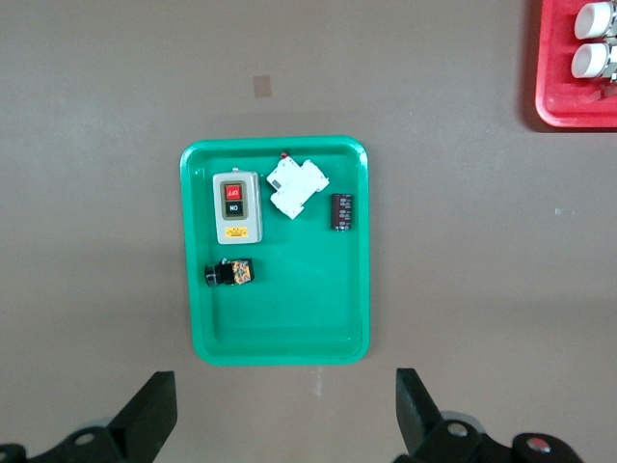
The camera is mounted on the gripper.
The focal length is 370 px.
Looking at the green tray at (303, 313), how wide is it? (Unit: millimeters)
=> 266 millimeters
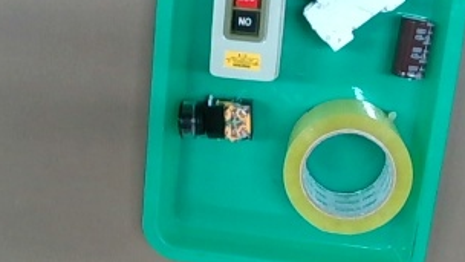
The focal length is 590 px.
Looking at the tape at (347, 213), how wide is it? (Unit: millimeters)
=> 110 millimeters
